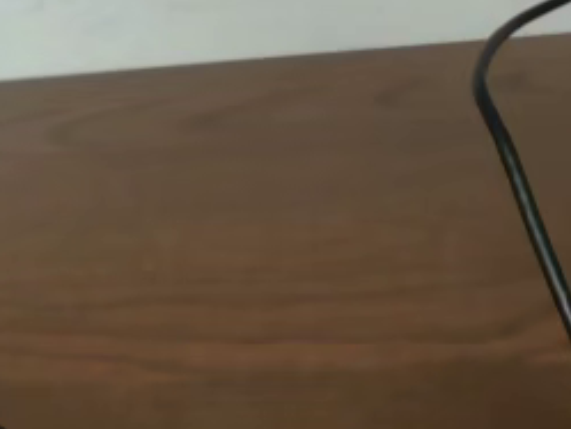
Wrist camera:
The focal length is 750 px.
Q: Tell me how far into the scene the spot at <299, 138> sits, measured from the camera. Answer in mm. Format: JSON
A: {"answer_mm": 498}
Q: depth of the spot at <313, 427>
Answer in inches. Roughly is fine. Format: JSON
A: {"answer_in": 12}
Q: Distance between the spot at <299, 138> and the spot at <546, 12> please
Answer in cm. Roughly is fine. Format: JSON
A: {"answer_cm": 23}
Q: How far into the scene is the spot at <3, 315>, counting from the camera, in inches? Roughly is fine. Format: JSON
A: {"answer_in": 16}
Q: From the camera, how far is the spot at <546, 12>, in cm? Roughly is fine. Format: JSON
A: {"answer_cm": 56}
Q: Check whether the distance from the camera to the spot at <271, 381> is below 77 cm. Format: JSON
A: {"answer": true}
